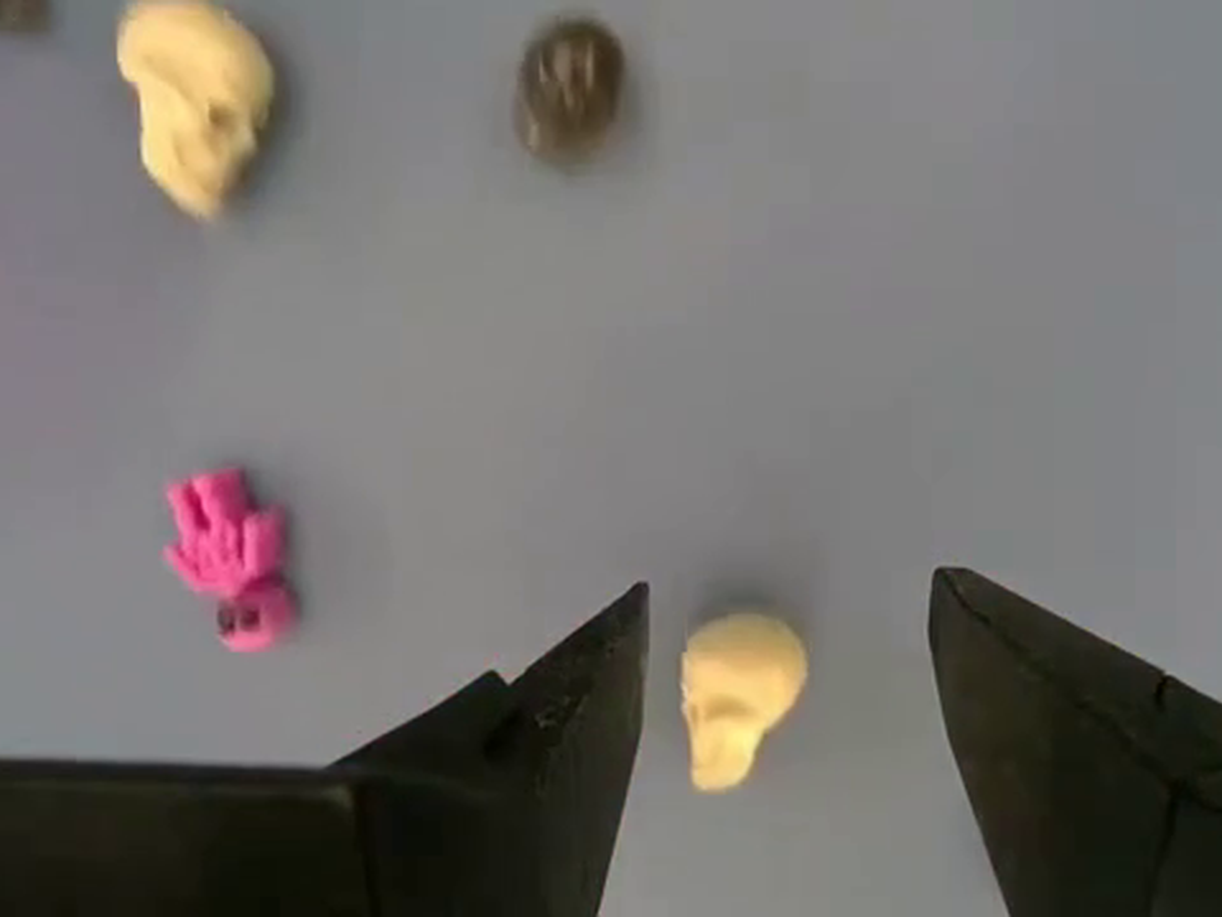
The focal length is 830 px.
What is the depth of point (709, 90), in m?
0.148
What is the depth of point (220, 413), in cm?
16.4
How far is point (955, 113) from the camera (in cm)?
14.6
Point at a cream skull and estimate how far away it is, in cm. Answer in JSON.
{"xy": [192, 59], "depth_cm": 13.7}
